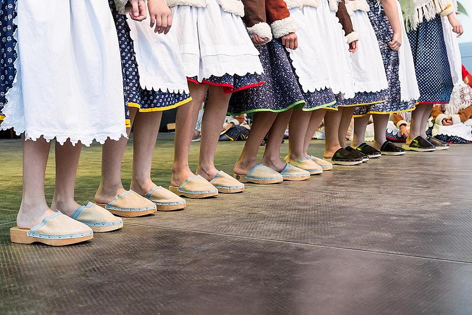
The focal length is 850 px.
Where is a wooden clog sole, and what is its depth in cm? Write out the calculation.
Position in the image: (29, 240)
Edges: (10, 235), (93, 238)
Size in pixels = √((93 - 10)² + (238 - 235)²) = 83 px
Physical size ≈ 21.5 cm
Distance from the camera = focal length × physical size / size in pixels = 850 × 21.5 / 83 = 220.2 cm
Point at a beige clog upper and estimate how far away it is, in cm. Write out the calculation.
Position in the image: (60, 228)
Edges: (29, 230), (91, 229)
Size in pixels = √((91 - 29)² + (230 - 229)²) = 62 px
Physical size ≈ 16.0 cm
Distance from the camera = focal length × physical size / size in pixels = 850 × 16.0 / 62 = 219.4 cm
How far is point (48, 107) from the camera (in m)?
2.157
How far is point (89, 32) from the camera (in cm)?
222.8
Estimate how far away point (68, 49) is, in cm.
218.9
